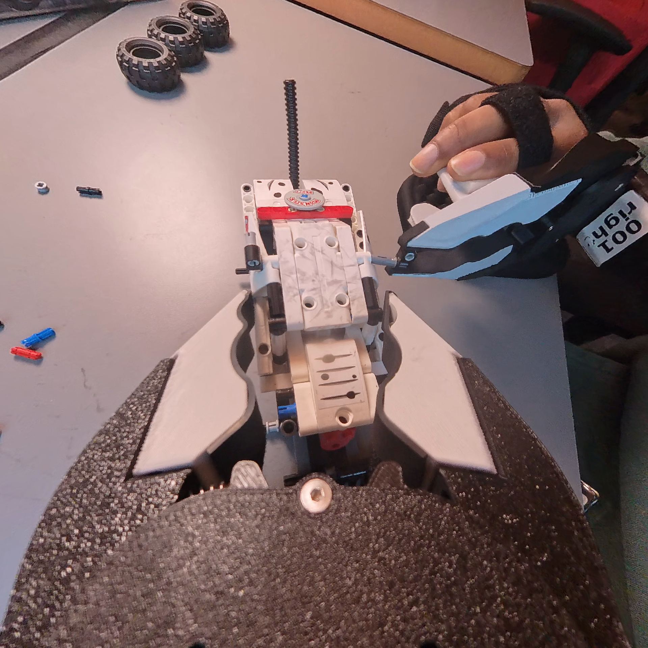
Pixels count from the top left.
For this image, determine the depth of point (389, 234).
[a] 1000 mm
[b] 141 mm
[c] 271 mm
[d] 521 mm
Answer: c
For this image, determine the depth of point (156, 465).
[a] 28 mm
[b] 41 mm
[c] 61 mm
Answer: c
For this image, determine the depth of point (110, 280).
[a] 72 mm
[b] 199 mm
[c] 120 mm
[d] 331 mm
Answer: b
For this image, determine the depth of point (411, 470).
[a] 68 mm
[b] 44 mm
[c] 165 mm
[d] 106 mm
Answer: a
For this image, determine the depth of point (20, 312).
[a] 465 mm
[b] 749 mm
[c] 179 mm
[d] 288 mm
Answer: c
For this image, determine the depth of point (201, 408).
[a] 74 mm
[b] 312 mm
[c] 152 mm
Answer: a
